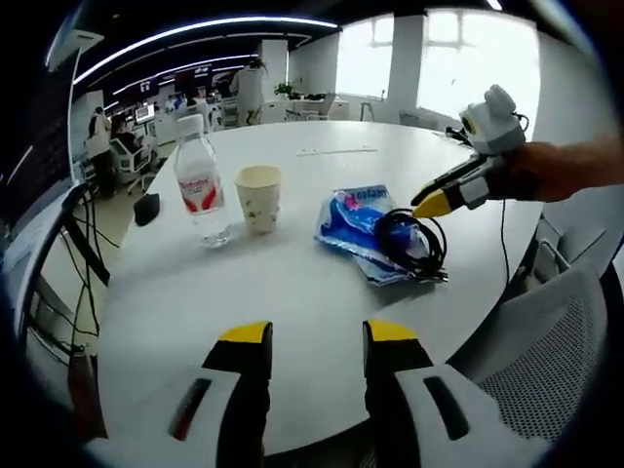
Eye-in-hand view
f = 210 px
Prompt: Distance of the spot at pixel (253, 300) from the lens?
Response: About 0.207 m

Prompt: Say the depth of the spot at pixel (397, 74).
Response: About 2.478 m

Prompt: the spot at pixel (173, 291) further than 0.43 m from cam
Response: Nope

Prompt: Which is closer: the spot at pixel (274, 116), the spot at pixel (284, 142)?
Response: The spot at pixel (284, 142)

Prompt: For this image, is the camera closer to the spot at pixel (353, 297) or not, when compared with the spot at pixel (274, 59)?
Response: Yep

